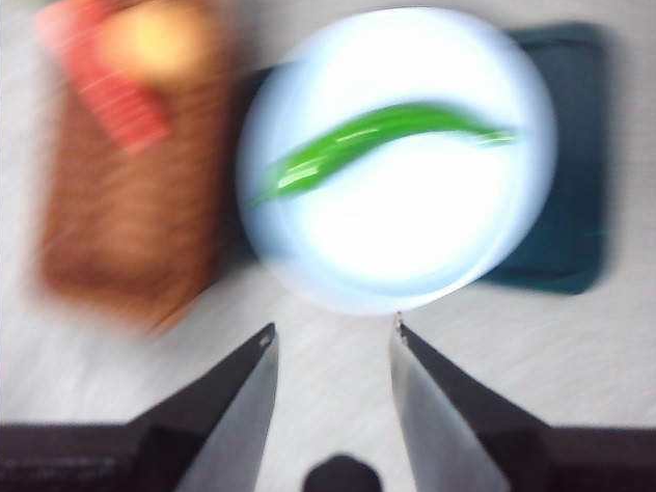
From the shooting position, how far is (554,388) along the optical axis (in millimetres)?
274

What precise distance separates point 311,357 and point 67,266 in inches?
9.96

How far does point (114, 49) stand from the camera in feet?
1.25

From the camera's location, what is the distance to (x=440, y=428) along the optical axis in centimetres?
9.0

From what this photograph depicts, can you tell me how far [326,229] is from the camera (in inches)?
13.57

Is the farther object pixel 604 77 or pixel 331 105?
pixel 331 105

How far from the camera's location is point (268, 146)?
13.60 inches

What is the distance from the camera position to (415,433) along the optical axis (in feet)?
0.35

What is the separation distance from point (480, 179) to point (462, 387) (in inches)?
8.83

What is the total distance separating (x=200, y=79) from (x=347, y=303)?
0.635 feet

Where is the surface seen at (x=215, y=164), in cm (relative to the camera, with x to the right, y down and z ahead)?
(-8.8, -6.4, 36.7)

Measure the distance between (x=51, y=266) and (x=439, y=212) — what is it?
348 mm

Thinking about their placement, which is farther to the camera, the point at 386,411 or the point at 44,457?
the point at 386,411

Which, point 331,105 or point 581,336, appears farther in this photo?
point 331,105

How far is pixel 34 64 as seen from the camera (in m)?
0.56

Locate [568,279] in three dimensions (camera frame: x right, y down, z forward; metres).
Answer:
(0.139, 0.020, 0.271)

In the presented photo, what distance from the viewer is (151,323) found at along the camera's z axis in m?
0.35

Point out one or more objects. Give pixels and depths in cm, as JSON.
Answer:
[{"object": "plate", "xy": [411, 247], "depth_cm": 31.4}, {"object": "pepper", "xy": [367, 142], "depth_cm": 31.3}]
